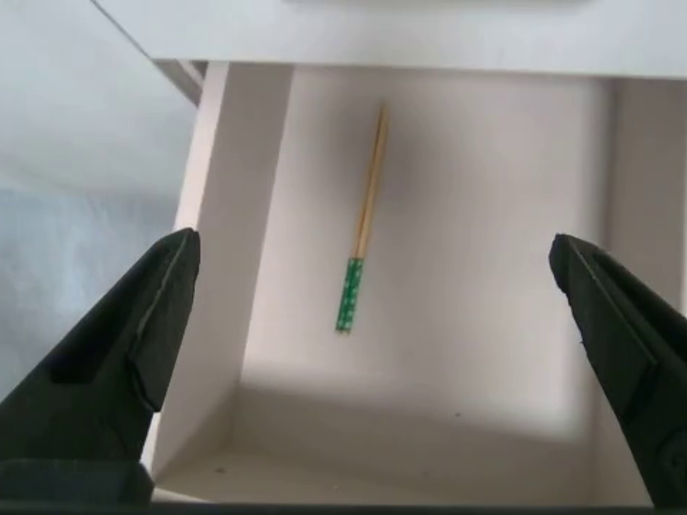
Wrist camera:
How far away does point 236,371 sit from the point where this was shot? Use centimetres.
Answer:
around 44.1 cm
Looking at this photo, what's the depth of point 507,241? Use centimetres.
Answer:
around 44.8 cm
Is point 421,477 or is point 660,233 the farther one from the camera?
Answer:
point 421,477
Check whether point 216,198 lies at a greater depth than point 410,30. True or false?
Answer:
true
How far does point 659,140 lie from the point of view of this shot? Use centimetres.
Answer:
around 33.6 cm
